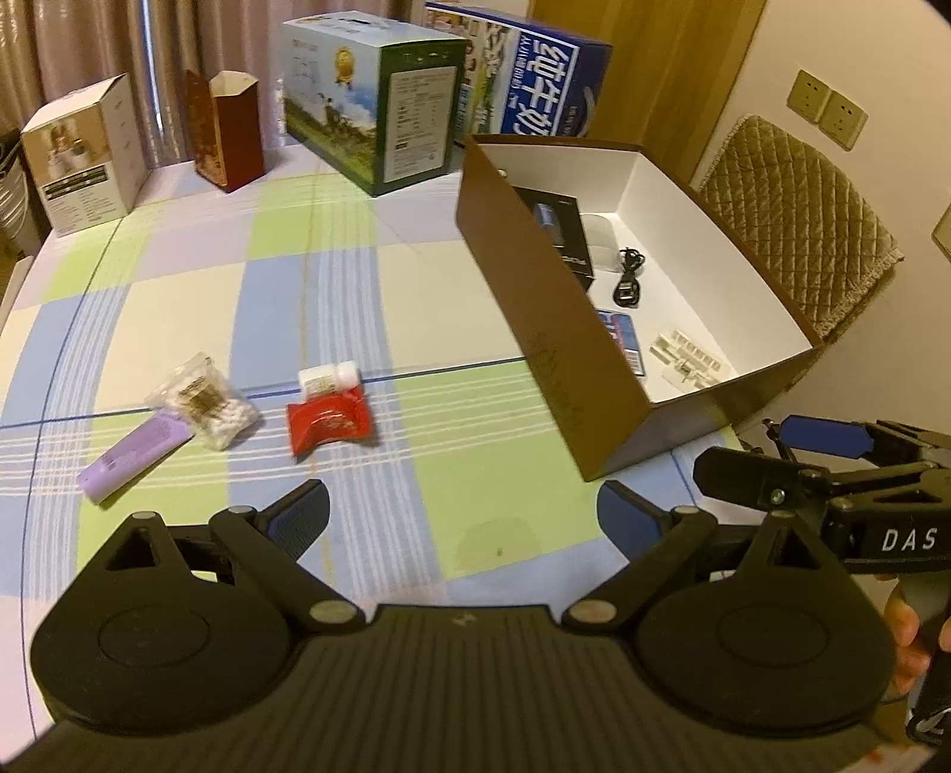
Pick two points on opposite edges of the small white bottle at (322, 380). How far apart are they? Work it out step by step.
Real size: about 4.9 cm
Endpoints: (300, 386), (359, 371)
Size in pixels = sqrt((359 - 300)^2 + (386 - 371)^2) = 61 px
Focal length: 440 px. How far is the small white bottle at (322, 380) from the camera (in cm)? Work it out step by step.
Depth = focal length * real size / size in pixels = 440 * 4.9 / 61 = 35.3 cm
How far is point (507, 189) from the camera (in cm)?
36.0
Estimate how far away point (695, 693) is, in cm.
3.9
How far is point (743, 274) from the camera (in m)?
0.397
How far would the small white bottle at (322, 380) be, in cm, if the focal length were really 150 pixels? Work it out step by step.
Depth = focal length * real size / size in pixels = 150 * 4.9 / 61 = 12.0 cm
